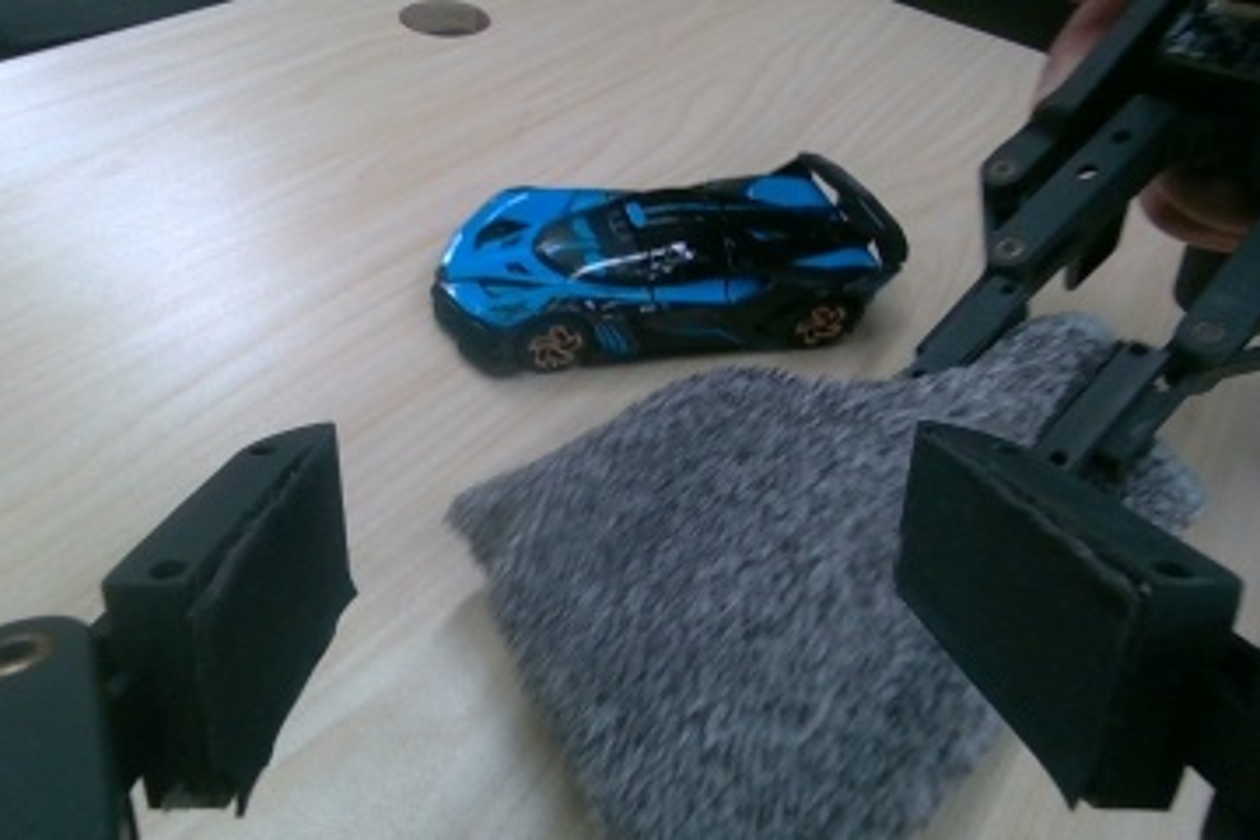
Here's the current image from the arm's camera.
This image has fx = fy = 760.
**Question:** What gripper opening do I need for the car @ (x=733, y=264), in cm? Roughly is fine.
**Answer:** About 6cm

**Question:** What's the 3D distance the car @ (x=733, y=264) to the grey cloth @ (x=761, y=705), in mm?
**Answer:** About 143mm

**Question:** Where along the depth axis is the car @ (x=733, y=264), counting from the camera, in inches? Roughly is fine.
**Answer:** About 9in

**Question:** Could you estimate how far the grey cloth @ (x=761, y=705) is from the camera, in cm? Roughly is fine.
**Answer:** About 14cm

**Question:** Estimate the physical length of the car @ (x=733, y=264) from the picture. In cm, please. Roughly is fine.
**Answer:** About 15cm

